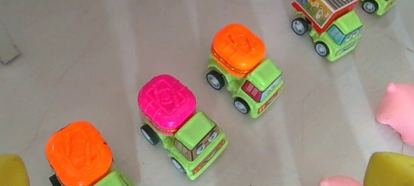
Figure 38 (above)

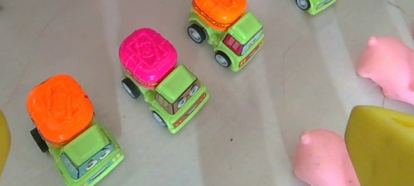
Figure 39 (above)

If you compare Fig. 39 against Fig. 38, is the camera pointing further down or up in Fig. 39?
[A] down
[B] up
A
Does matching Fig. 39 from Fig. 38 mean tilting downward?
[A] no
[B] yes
B
